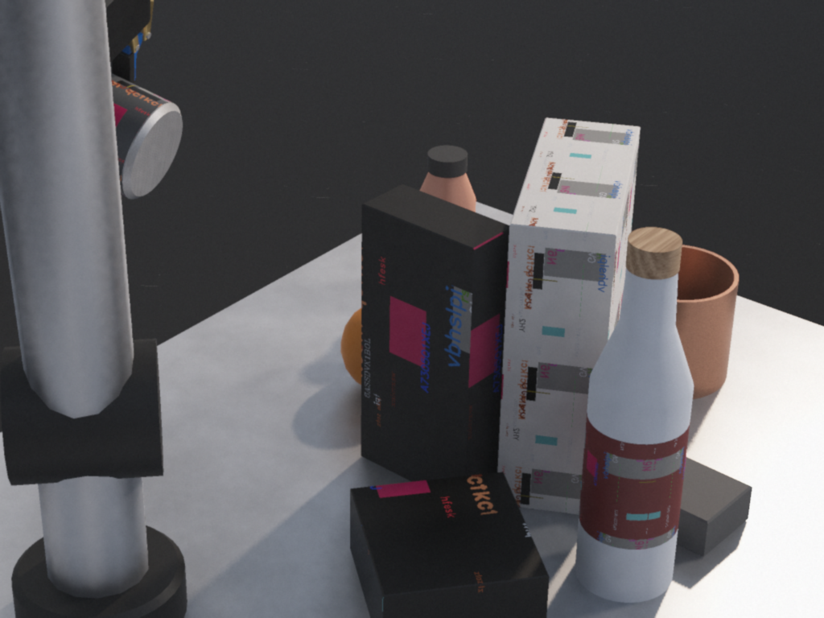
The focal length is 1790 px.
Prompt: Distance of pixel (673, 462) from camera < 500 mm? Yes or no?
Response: No

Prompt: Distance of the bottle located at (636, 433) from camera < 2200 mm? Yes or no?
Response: Yes

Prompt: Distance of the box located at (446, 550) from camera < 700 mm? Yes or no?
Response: No

